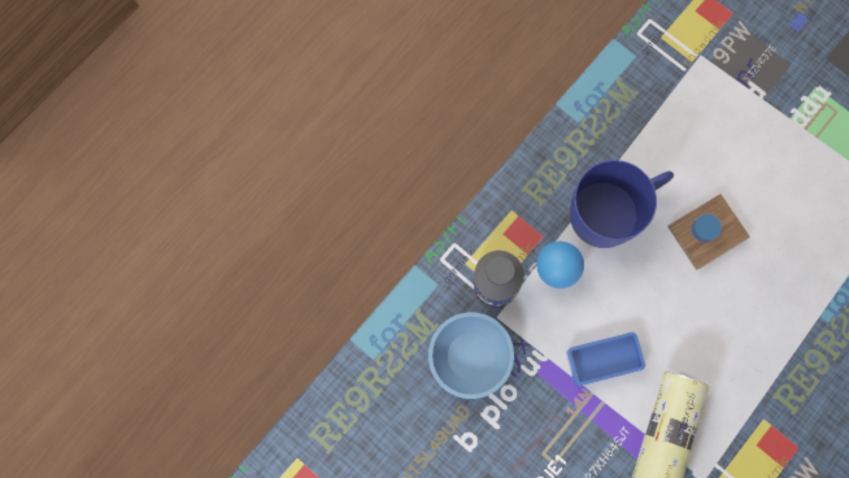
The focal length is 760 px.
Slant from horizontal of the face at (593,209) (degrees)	0
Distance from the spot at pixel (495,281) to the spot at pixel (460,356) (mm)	141
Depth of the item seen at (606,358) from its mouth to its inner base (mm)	13
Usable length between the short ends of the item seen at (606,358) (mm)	77
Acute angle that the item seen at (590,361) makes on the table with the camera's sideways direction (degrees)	13
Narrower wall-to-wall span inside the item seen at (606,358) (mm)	38
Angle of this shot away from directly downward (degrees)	11
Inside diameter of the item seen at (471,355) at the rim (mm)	89
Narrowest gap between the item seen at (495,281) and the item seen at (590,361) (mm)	88
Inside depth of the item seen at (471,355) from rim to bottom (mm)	32
